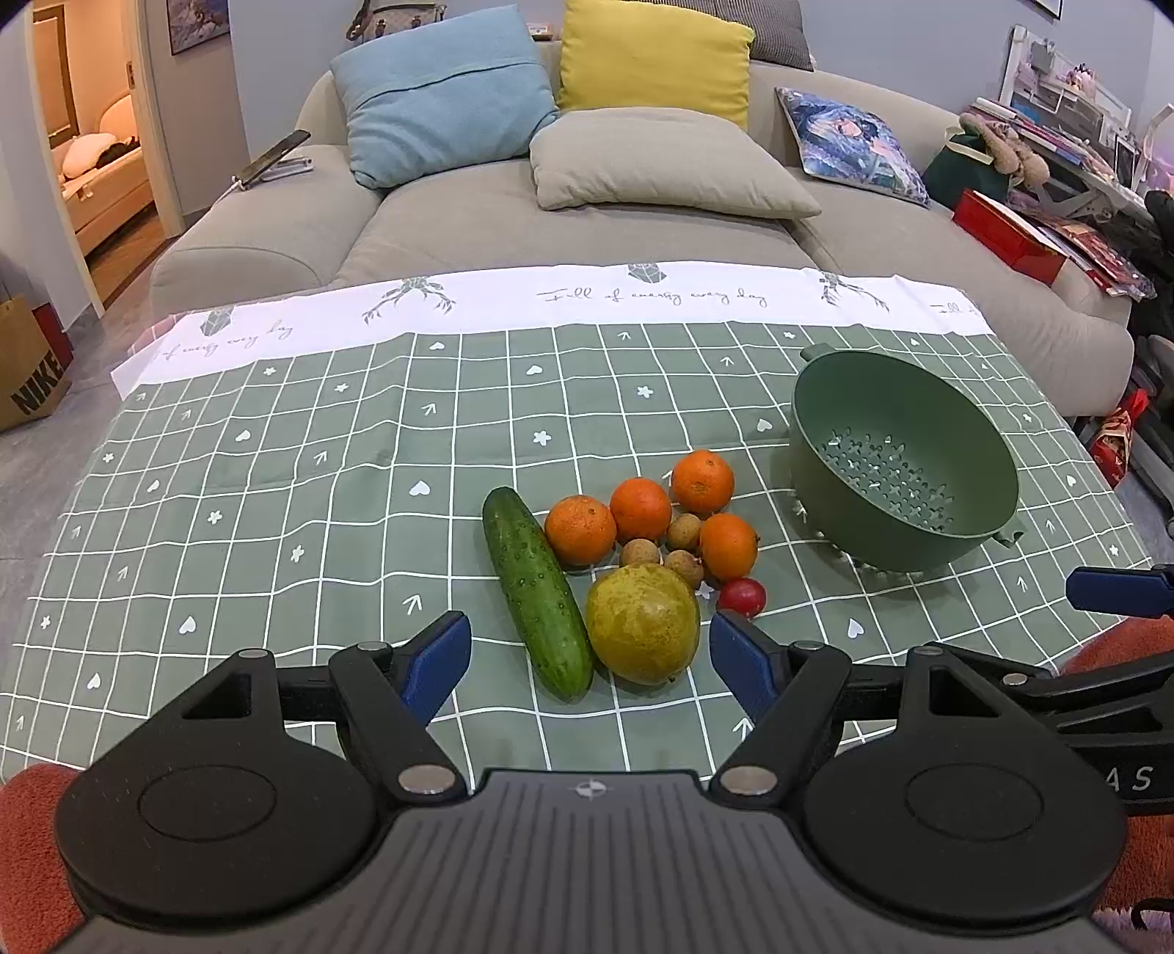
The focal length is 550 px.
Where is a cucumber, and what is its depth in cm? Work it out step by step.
Location: (536, 588)
Edges: (507, 606), (567, 582)
Size in pixels = √((567 - 507)² + (606 - 582)²) = 65 px
Actual size ≈ 3.8 cm
Distance = focal length · actual size / size in pixels = 550 · 3.8 / 65 = 32.2 cm
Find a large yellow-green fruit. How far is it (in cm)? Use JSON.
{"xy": [643, 624], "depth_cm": 27.3}
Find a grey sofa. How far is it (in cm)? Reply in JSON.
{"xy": [588, 228], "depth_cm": 71.3}
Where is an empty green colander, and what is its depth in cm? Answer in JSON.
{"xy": [907, 459], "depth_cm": 43.1}
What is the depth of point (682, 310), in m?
0.58
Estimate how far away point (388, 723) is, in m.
0.07
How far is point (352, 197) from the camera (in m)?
0.82
